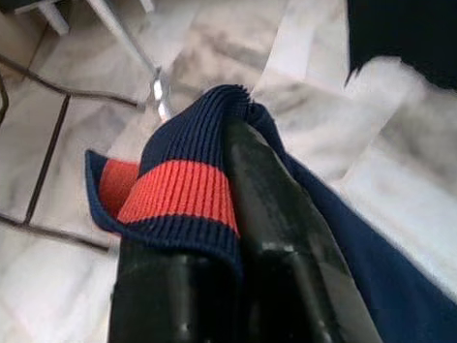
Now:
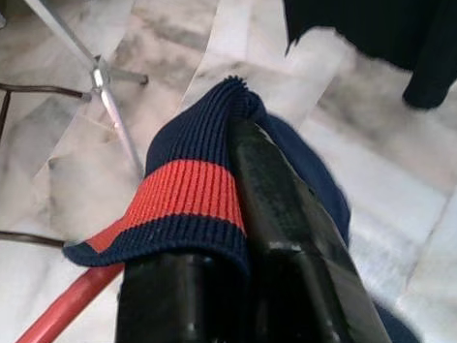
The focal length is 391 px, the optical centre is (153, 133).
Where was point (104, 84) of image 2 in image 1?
[163, 96]
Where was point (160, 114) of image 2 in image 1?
hidden
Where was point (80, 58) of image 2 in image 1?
[141, 68]
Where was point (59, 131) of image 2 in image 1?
[112, 138]
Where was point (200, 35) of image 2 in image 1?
[260, 53]
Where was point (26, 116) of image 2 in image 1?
[81, 121]
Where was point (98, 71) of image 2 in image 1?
[158, 82]
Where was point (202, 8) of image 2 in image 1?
[263, 27]
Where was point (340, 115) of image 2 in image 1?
[404, 147]
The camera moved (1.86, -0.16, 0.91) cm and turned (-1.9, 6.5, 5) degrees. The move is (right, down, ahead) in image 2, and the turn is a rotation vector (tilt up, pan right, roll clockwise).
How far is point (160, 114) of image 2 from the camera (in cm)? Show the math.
Match in image 1: hidden, so can't triangulate
Depth by eye ≈ 106.3 cm
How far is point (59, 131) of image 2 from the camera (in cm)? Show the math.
Match in image 1: (112, 138)
Lens distortion: small
Corrected for the turn = (112, 138) rotated by (1.9, -6.5, -5) degrees = (67, 131)
Parallax in x = 67 - 59 = 8 px, too small to triangulate
Depth by eye ≈ 114.4 cm
